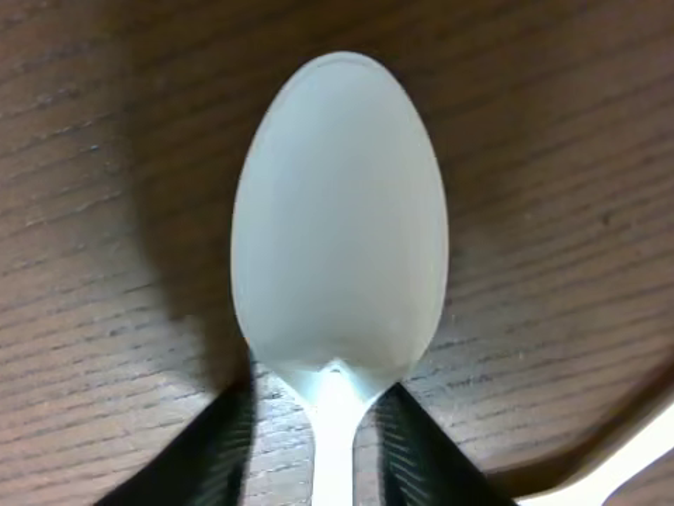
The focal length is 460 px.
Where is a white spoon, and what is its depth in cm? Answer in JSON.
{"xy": [341, 226], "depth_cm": 7.5}
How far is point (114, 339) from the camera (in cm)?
9.0
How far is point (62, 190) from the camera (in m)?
0.077
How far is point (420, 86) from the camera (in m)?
0.070
